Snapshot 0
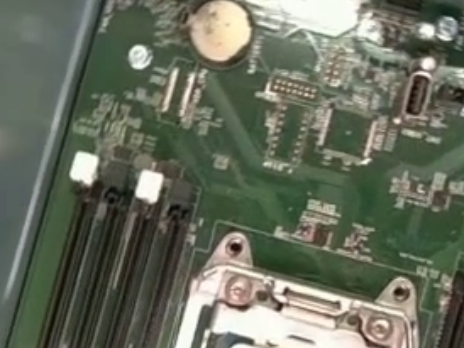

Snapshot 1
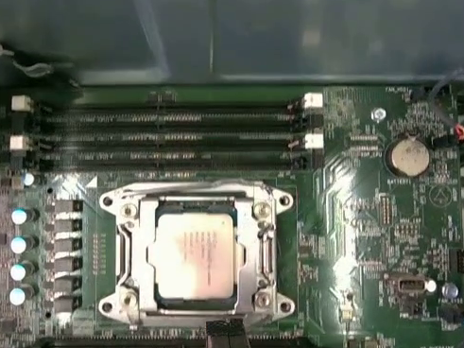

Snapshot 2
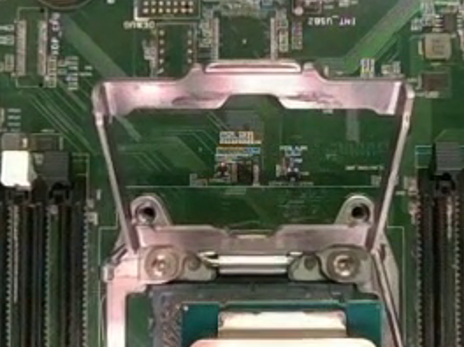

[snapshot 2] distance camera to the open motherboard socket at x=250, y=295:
6 inches
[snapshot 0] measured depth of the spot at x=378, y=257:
8 inches
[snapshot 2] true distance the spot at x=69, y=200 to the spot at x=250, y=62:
2 inches
